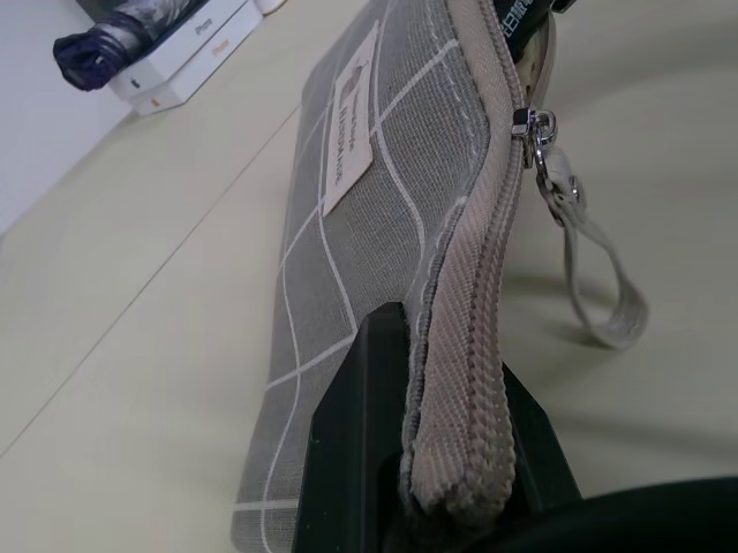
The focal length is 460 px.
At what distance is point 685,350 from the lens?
0.104m

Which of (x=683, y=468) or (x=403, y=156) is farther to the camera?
(x=403, y=156)

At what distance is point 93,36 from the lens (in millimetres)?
454

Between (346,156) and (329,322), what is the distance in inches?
2.01

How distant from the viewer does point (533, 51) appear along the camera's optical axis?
0.416 feet

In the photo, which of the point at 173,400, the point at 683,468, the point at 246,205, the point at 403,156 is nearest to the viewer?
the point at 683,468

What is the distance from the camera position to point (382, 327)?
0.259 ft

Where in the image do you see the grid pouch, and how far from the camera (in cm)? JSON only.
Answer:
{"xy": [346, 230], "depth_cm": 13.0}

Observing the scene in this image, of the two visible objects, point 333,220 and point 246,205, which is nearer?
point 333,220

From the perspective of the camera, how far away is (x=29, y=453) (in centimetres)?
21.9

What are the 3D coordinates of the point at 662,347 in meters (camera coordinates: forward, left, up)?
(0.107, -0.069, -0.017)

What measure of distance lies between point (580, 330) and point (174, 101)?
1.663ft

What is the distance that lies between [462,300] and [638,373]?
0.216ft

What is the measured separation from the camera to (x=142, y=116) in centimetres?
55.5

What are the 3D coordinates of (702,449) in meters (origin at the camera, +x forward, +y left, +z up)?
(0.090, -0.067, -0.034)

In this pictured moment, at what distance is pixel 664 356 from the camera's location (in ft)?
0.347

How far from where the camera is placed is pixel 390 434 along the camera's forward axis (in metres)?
0.061

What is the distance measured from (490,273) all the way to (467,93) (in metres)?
0.047
